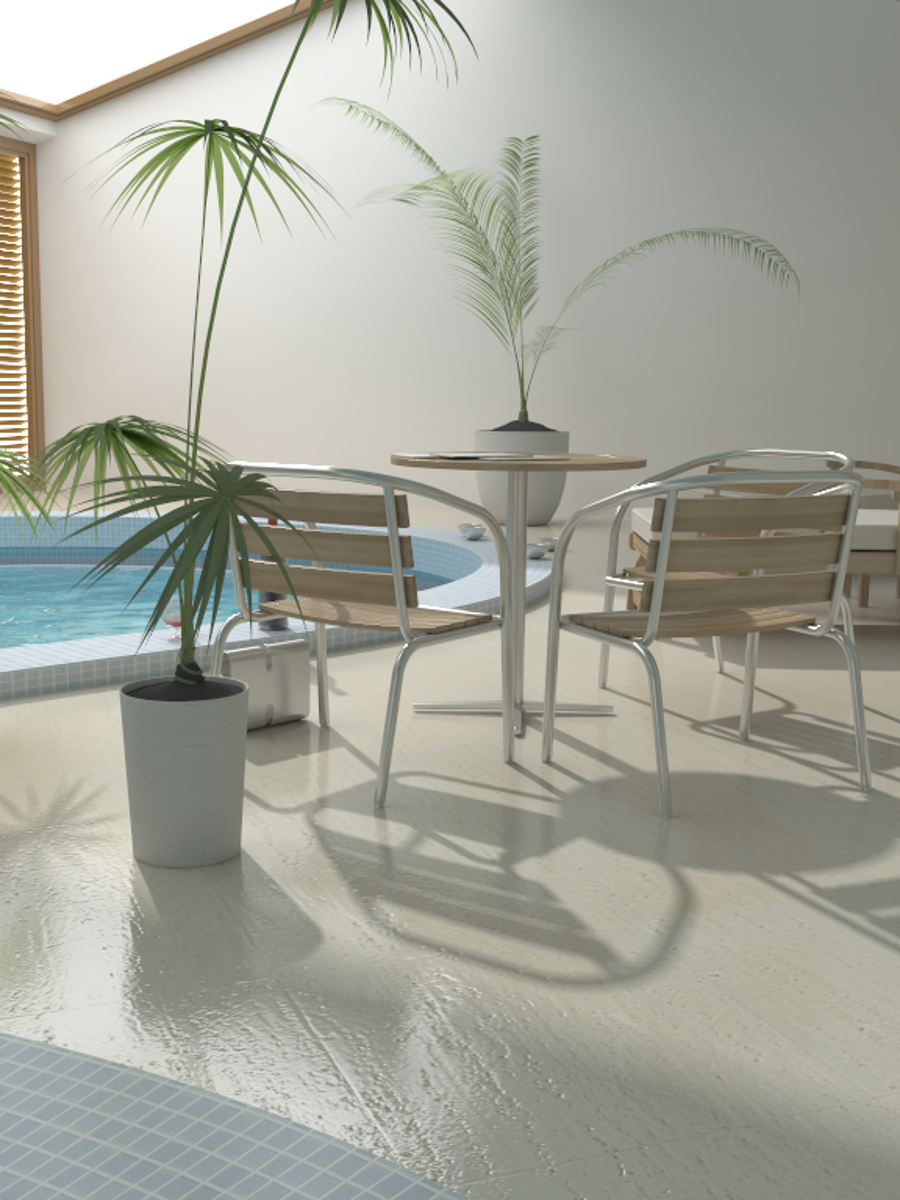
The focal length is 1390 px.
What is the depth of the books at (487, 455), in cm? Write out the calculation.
Edge pixels: (429, 456), (532, 455)
True size ≈ 27.9 cm
Size in pixels = √((532 - 429)² + (456 - 455)²) = 103 px
Distance = focal length · true size / size in pixels = 1390 · 27.9 / 103 = 376.5 cm
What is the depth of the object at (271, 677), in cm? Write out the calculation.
Edge pixels: (263, 644), (263, 727)
True size ≈ 22.3 cm
Size in pixels = 727 - 644 = 83 px
Distance = focal length · true size / size in pixels = 1390 · 22.3 / 83 = 373.5 cm
